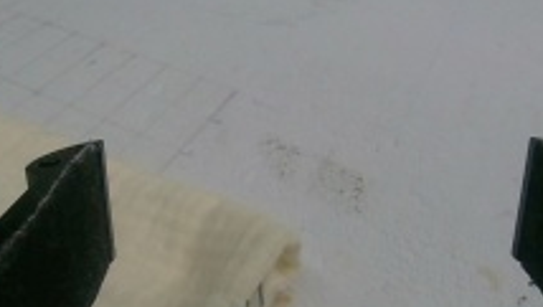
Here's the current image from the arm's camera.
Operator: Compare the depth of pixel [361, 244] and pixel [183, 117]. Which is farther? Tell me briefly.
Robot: pixel [183, 117]
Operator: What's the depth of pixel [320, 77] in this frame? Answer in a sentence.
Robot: I'd say 272mm.
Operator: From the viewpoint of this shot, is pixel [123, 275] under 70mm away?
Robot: No.
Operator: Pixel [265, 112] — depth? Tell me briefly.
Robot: 248mm, roughly.
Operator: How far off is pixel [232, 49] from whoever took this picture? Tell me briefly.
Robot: Depth: 285mm.
